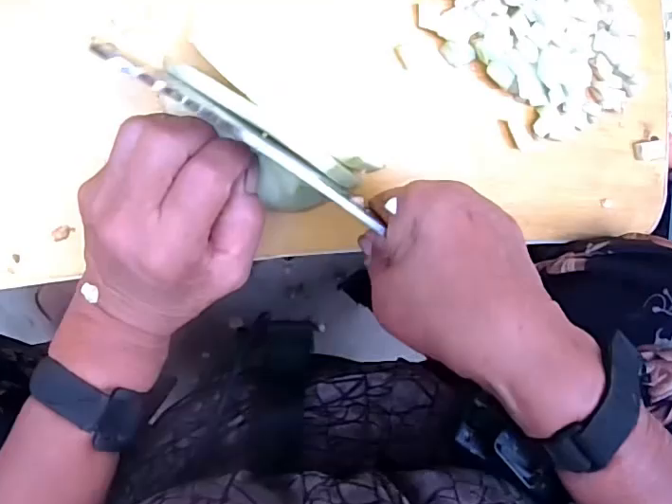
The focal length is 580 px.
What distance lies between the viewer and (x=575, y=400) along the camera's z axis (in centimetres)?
22.1

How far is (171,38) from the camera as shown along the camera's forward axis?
29.6cm

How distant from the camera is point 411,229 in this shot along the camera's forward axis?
0.814 feet

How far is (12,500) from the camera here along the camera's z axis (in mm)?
238

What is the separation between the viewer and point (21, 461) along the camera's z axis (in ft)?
0.823

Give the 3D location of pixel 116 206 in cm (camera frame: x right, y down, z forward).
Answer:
(-9.3, -2.2, 23.9)

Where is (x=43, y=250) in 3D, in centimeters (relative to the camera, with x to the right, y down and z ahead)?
(-16.4, -0.6, 30.1)

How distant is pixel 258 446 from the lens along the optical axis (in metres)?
0.311

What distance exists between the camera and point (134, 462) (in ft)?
1.030

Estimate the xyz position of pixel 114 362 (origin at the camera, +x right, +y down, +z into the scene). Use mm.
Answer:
(-109, 53, 269)

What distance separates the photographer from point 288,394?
344 mm

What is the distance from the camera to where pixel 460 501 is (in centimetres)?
24.4
